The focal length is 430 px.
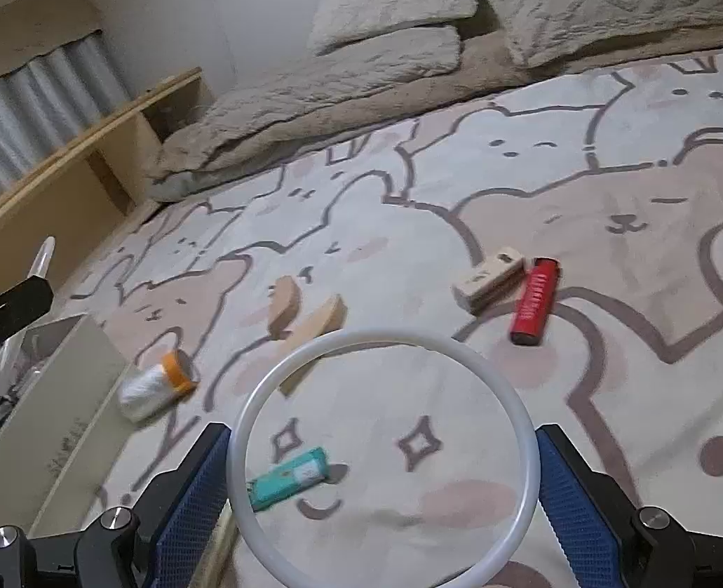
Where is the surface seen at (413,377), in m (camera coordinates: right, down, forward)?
(0.033, 0.053, 0.274)

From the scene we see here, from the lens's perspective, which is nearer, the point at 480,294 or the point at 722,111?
the point at 480,294

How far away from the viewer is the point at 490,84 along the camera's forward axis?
68.9 centimetres

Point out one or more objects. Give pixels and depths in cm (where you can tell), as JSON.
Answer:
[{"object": "orange cap", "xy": [175, 373], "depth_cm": 37.4}, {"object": "red lighter", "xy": [532, 301], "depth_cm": 26.7}, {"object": "teal pack", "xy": [290, 478], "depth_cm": 24.2}, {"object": "gold tube", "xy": [213, 562], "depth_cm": 21.5}, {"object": "like white ring", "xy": [522, 415]}, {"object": "wooden block", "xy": [487, 280], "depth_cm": 29.0}]

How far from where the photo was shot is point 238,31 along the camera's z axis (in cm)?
115.2

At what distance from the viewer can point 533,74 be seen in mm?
653

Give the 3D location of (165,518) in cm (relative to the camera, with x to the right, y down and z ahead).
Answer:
(-3.8, 4.2, 6.8)

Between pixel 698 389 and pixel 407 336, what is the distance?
0.528 feet

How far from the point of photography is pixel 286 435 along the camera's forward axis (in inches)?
11.19

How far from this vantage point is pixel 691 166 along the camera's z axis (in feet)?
0.98

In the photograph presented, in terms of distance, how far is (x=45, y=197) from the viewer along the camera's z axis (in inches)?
38.75

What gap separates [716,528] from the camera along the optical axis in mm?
113

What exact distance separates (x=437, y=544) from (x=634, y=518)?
5.45 inches

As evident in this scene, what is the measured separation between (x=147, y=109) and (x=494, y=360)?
4.701ft

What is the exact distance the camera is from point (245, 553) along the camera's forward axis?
21.7 centimetres

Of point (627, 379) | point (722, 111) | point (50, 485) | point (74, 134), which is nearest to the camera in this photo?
point (627, 379)

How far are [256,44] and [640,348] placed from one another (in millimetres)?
1362

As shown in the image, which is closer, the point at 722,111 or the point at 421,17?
the point at 722,111
